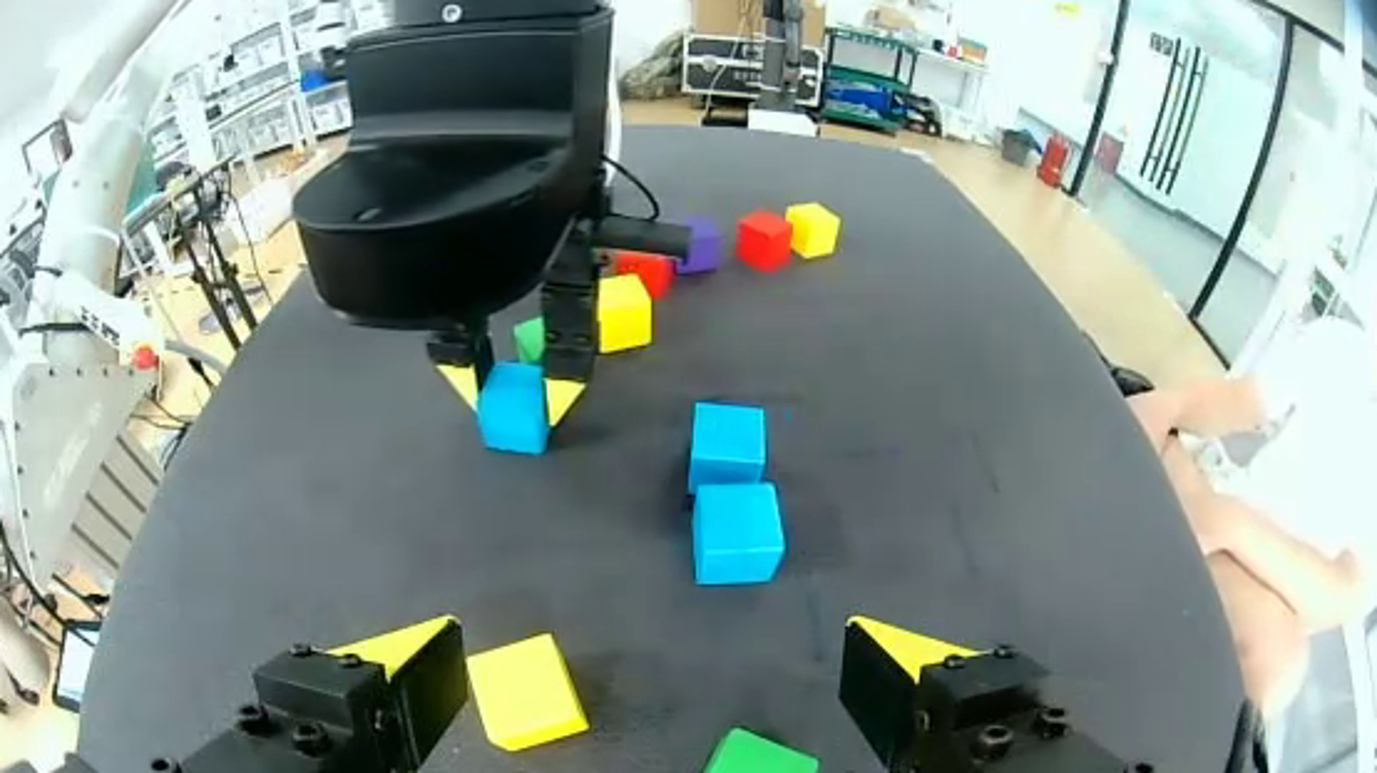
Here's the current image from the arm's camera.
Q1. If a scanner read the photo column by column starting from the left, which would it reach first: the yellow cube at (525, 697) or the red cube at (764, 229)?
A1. the yellow cube

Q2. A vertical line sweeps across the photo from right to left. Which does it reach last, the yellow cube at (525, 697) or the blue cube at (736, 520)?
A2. the yellow cube

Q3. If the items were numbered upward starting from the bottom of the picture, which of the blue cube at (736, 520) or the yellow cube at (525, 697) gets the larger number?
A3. the blue cube

